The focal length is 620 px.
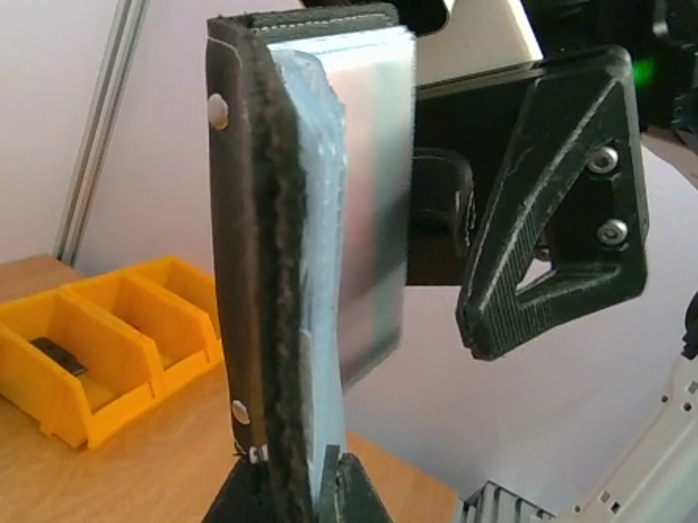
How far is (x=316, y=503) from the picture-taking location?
0.077 meters

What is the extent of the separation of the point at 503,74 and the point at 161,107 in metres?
0.783

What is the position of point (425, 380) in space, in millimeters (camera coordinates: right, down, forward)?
(102, 162, 845)

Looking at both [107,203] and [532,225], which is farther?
[107,203]

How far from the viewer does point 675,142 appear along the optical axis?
29.7cm

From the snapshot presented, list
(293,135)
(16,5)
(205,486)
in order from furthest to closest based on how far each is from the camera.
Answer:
1. (16,5)
2. (205,486)
3. (293,135)

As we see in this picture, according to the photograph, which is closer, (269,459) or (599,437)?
(269,459)

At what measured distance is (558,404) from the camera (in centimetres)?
80.8

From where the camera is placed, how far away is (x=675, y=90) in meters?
0.253

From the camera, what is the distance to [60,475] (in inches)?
21.55

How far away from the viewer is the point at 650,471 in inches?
18.32

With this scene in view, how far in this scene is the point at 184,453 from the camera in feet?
2.123

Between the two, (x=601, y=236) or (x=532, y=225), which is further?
(x=601, y=236)

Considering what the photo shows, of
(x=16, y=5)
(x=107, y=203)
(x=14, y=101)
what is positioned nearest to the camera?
(x=16, y=5)

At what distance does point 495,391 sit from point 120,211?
61.1 centimetres

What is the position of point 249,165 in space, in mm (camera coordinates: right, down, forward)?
(-12, -12, 74)

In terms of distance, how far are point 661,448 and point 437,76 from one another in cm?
38.8

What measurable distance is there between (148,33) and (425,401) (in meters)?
0.646

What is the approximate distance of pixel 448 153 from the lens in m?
0.195

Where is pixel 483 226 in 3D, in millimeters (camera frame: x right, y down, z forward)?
(31, -8, 146)

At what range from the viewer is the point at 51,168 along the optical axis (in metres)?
0.857

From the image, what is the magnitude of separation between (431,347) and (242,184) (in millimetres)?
780

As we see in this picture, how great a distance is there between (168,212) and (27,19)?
1.047ft
